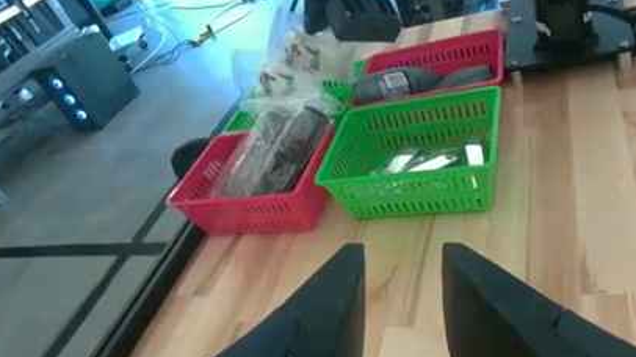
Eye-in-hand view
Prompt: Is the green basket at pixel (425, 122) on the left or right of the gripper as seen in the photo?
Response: Right

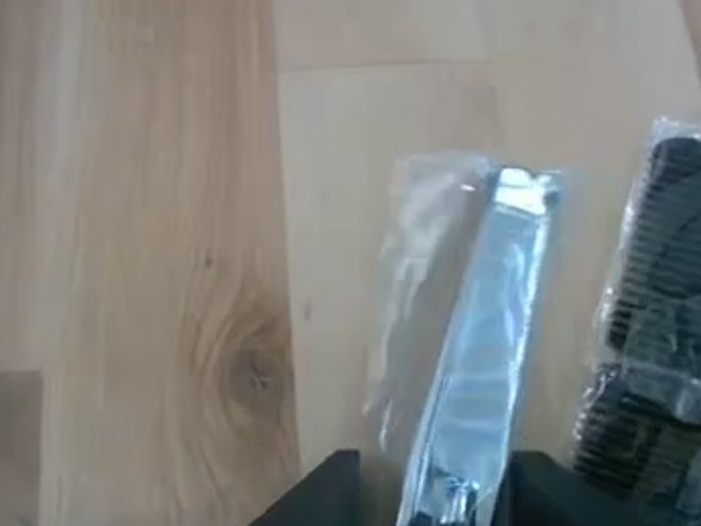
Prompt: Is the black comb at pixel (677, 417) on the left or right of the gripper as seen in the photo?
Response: Right

